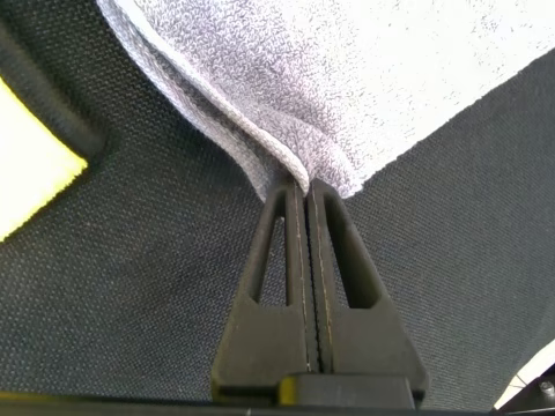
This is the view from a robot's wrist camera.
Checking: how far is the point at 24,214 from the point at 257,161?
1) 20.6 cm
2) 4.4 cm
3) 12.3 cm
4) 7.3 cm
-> 4) 7.3 cm
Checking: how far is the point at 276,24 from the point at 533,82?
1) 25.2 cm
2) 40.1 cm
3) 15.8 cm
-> 3) 15.8 cm
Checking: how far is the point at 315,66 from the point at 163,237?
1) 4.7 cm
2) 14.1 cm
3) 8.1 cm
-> 3) 8.1 cm
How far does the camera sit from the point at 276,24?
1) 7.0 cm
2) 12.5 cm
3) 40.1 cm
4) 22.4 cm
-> 2) 12.5 cm
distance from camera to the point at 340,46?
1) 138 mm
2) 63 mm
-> 1) 138 mm
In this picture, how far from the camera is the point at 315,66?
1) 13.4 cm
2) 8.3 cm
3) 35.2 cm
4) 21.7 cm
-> 1) 13.4 cm
